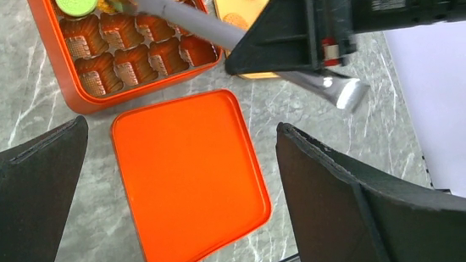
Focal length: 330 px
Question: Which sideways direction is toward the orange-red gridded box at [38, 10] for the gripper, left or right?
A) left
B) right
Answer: A

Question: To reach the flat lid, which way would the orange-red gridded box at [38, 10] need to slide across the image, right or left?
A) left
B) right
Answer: B

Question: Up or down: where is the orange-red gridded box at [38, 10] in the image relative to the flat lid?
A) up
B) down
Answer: A

